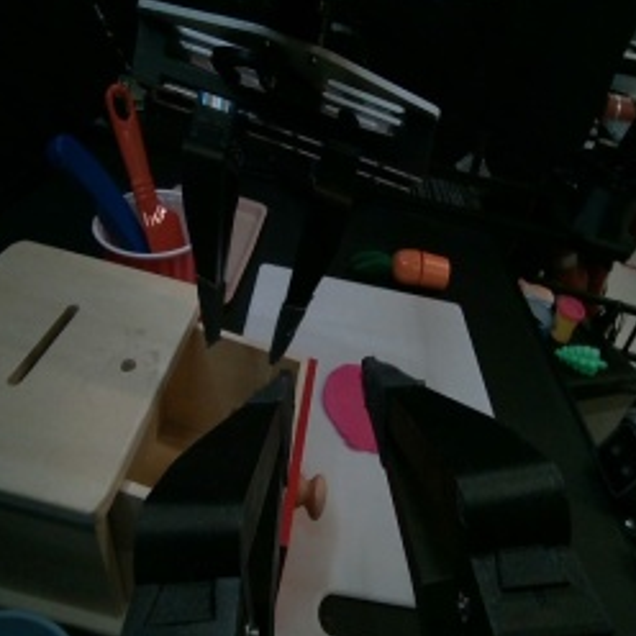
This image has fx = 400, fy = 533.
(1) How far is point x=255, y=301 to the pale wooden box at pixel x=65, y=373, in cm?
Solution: approximately 23.9 cm
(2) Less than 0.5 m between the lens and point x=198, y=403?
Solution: yep
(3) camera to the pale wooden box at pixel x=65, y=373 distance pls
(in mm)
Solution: approximately 217 mm
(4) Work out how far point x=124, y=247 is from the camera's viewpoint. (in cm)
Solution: approximately 32.5 cm
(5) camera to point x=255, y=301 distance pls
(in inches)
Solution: approximately 17.5 in
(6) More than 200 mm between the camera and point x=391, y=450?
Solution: nope
